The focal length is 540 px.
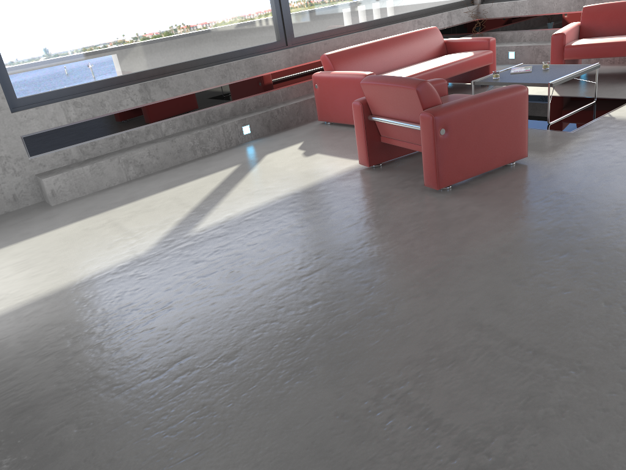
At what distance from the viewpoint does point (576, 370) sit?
91.4 inches

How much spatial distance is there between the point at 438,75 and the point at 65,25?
443 cm

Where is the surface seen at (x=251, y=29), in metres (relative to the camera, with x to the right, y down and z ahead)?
(-0.82, -2.73, 7.22)

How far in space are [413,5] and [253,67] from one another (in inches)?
134

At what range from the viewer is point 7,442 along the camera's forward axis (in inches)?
96.8

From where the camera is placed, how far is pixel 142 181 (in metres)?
6.08

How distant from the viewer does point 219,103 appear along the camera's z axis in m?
7.02

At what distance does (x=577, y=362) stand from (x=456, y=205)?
1917 millimetres

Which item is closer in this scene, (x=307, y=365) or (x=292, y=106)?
(x=307, y=365)

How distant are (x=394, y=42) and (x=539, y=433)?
654 cm

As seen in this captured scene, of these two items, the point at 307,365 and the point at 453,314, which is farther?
the point at 453,314

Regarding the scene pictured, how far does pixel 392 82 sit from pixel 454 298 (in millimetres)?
2190

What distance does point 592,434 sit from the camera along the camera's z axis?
201 centimetres

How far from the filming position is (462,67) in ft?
23.8

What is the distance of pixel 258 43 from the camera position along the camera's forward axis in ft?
24.1

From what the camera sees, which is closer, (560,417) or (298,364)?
(560,417)

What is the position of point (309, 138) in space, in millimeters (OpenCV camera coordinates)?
(-42, -1201, 6721)

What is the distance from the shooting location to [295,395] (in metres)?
2.45

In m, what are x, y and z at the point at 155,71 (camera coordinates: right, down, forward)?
(-1.89, -1.95, 6.50)

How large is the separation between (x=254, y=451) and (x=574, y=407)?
1282 mm

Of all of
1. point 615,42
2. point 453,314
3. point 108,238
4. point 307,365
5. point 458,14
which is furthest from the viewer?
point 458,14

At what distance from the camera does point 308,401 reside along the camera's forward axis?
2.40 meters

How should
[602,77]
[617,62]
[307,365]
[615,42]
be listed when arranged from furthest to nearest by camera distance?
[617,62] → [602,77] → [615,42] → [307,365]
